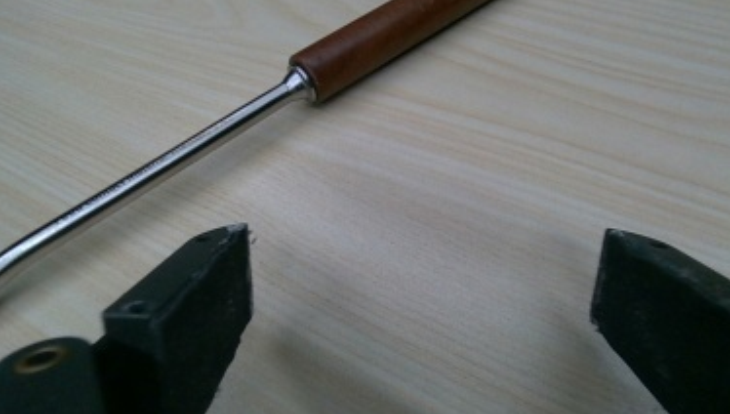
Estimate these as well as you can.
Estimate the camera's range to the point at x=514, y=139.
Answer:
~0.136 m
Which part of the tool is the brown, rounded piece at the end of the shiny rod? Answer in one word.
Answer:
Handle
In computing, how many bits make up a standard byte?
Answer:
Eight bits
Say the depth of the brown wooden handle at pixel x=397, y=30.
Answer:
~0.151 m
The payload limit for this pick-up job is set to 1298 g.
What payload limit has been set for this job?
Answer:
The payload limit is 1298 g.
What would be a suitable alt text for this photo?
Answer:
A tool with a shiny metal shaft and a brown handle lies on a pale wood-grain surface beyond two black gripper jaws.
Give me the depth of the steel shaft at pixel x=143, y=180.
Answer:
~0.127 m
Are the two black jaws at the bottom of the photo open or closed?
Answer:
The two black jaws are open, with a gap between them.
In terms of distance to the camera, which is greater: the point at x=256, y=81 or the point at x=426, y=215?
Answer:
The point at x=256, y=81
